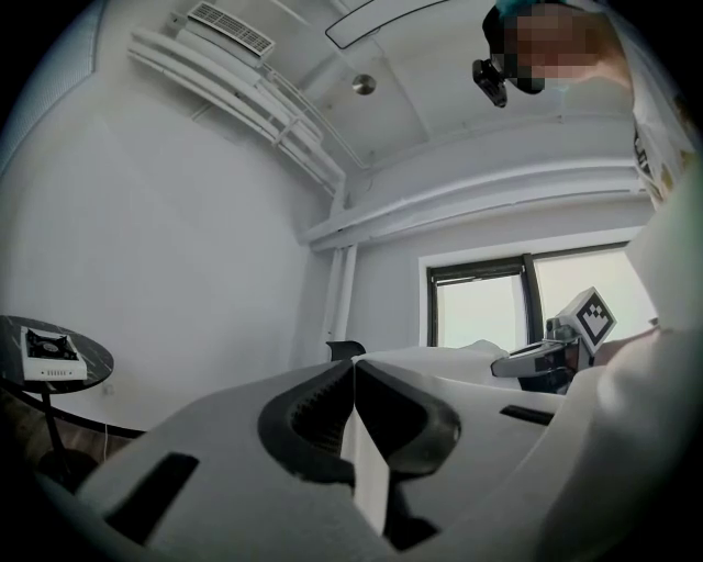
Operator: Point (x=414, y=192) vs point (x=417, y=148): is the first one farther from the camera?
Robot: no
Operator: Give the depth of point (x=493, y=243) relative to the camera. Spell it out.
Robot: one hundred twelve centimetres
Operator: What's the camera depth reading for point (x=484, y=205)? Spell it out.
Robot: ninety-six centimetres
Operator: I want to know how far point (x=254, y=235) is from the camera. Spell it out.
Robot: one hundred forty-two centimetres
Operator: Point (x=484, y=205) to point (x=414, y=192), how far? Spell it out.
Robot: fifty-five centimetres
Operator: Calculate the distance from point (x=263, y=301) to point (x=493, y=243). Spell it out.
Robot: two hundred nine centimetres
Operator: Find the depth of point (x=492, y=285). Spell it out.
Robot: one hundred twenty-seven centimetres
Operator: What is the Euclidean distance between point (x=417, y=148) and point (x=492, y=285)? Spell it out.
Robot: one hundred eighty-three centimetres
